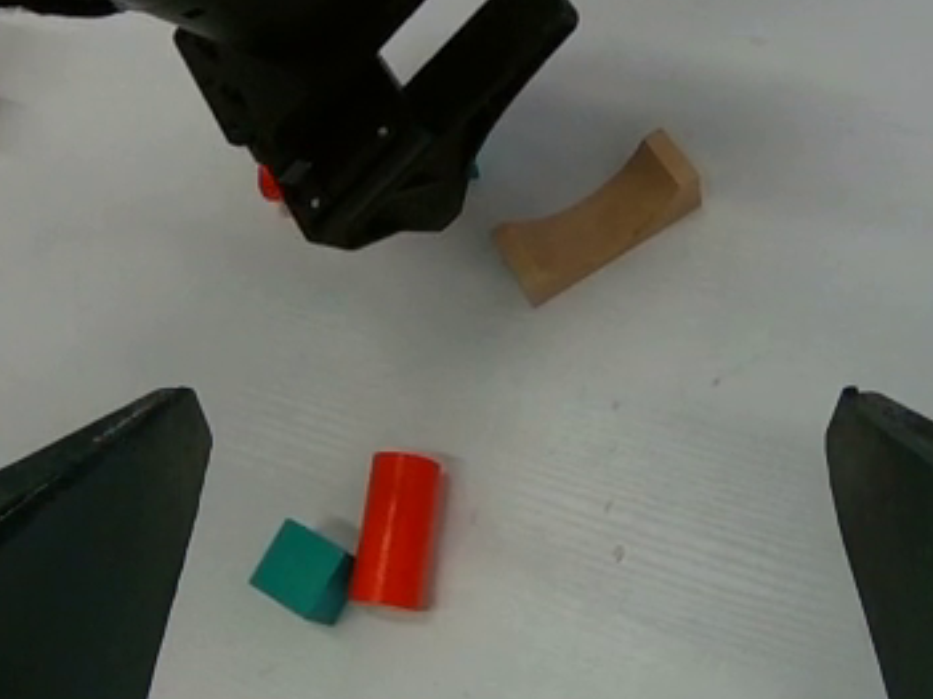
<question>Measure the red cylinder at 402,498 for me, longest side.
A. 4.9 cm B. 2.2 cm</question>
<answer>A. 4.9 cm</answer>
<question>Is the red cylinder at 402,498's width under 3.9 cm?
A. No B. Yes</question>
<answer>B. Yes</answer>
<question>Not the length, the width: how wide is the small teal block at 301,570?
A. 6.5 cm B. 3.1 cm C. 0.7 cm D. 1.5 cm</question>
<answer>B. 3.1 cm</answer>
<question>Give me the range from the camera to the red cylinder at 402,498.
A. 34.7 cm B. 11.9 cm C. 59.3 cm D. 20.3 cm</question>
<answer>A. 34.7 cm</answer>
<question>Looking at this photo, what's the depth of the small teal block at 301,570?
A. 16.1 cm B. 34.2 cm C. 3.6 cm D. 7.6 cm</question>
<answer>B. 34.2 cm</answer>
